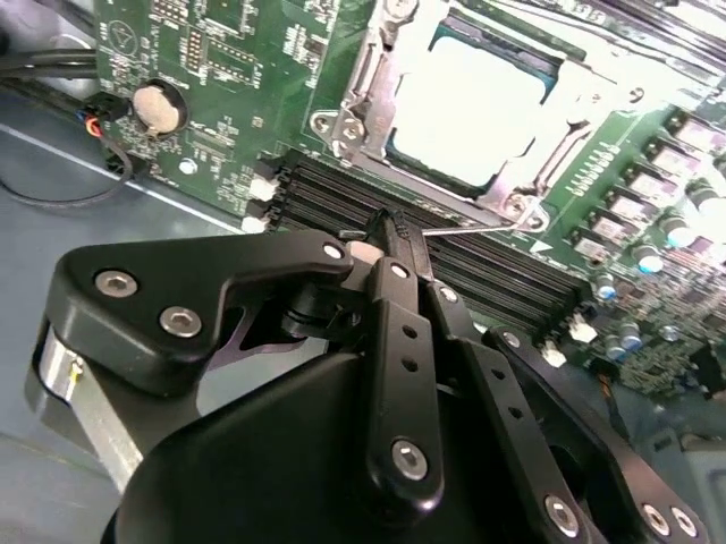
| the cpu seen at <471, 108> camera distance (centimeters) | 15 |
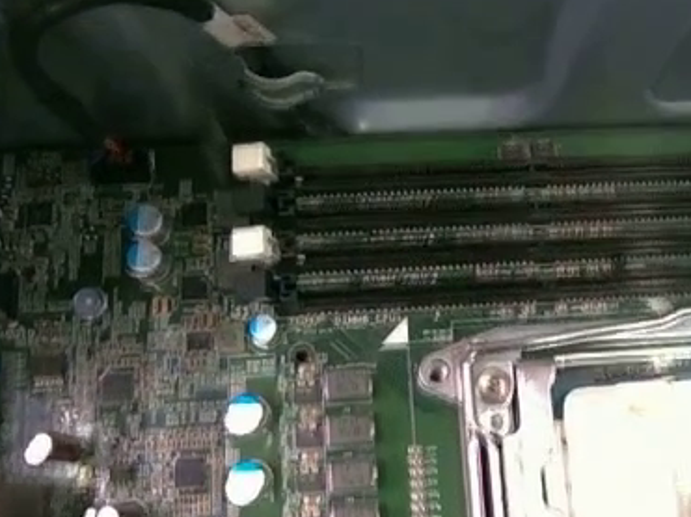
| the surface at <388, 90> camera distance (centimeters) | 19 |
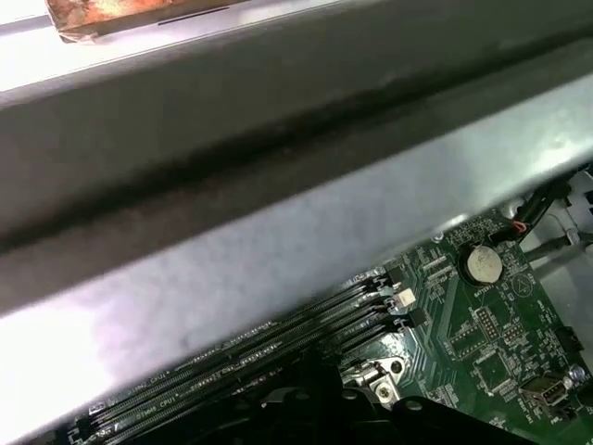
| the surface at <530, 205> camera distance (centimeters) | 22 |
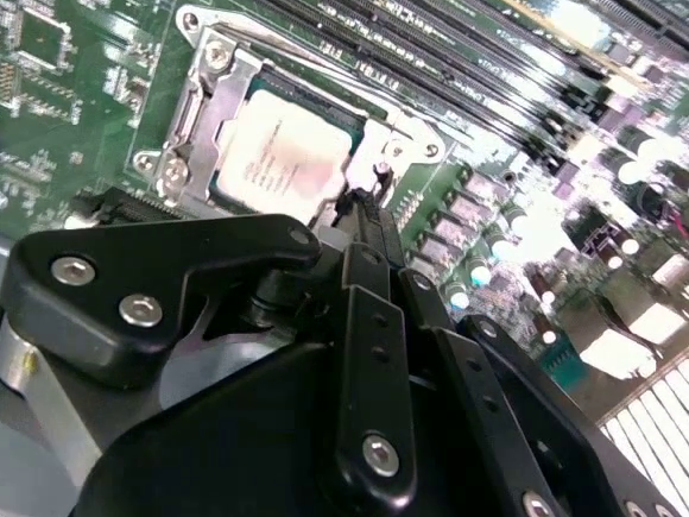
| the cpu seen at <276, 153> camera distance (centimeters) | 17 |
